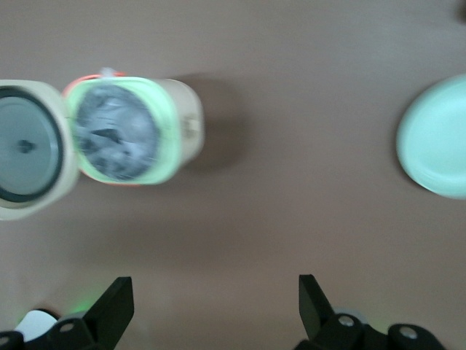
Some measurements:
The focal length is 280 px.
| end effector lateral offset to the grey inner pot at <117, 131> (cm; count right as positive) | -16.0 |
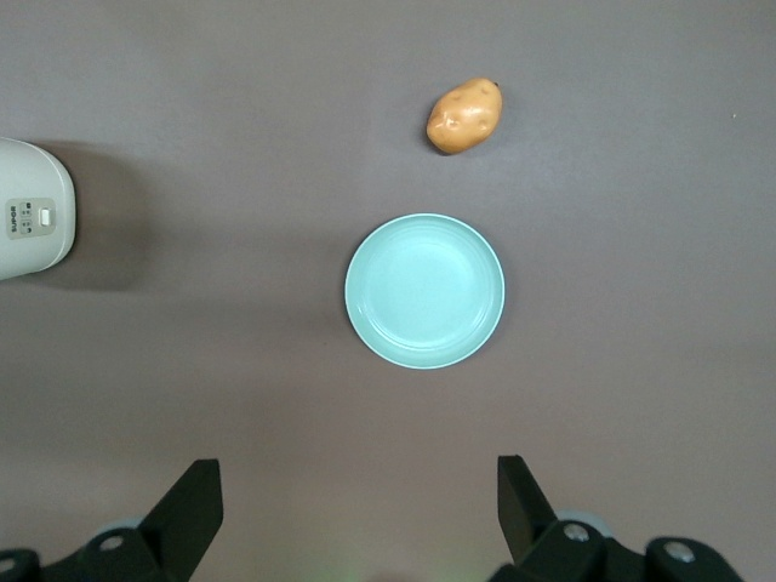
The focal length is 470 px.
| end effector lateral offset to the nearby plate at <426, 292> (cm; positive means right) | +4.9 |
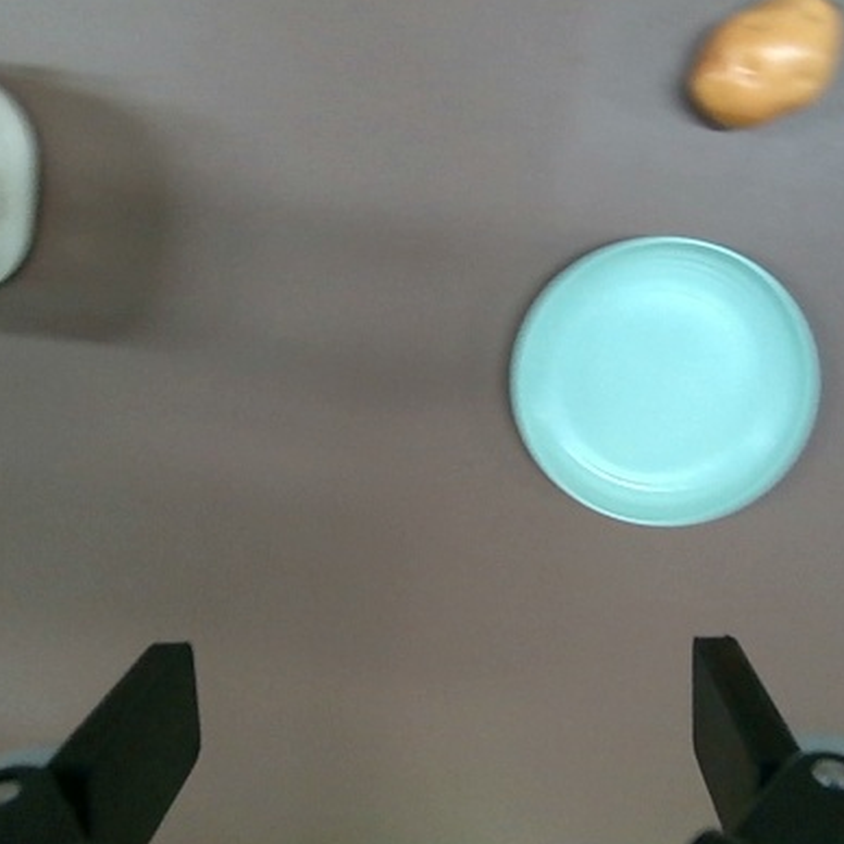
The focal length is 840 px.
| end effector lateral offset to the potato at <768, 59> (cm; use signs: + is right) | +16.0 |
